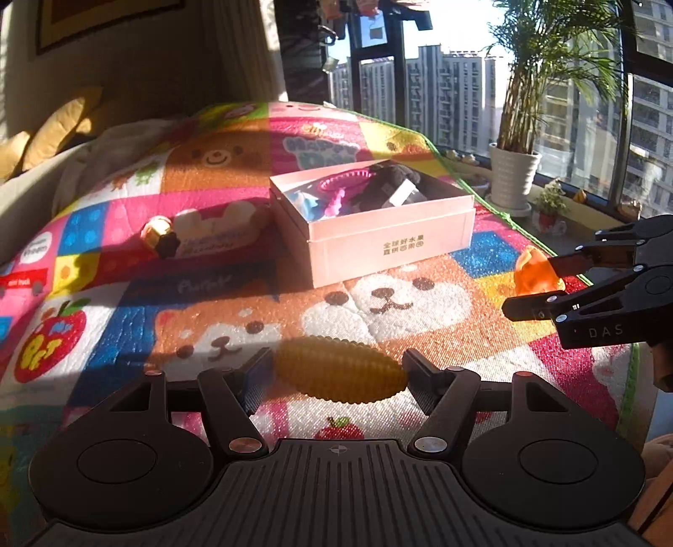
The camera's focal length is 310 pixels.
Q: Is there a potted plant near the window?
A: Yes, a tall green plant in a white pot stands near the window.
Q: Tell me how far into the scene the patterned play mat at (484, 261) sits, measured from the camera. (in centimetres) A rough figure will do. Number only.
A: 33
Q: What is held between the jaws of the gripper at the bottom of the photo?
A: A yellow ribbed oval object
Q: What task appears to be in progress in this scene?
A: Picking up small items, possibly to tidy them
